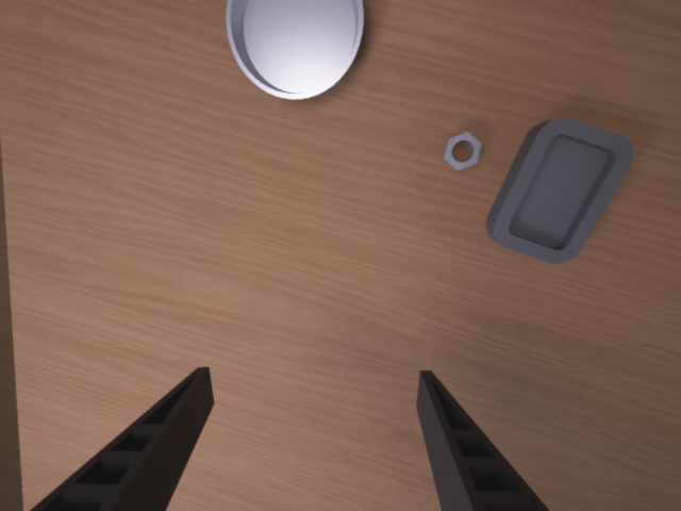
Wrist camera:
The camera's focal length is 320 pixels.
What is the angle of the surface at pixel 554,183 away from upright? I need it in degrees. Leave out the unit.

90

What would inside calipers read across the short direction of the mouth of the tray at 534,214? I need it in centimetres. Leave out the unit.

4

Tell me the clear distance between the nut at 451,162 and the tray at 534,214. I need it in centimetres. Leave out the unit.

2

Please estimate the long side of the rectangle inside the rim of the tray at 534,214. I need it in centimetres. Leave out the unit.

6

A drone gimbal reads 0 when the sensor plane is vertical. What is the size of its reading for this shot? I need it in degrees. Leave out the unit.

72

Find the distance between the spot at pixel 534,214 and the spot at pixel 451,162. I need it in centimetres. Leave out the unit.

6

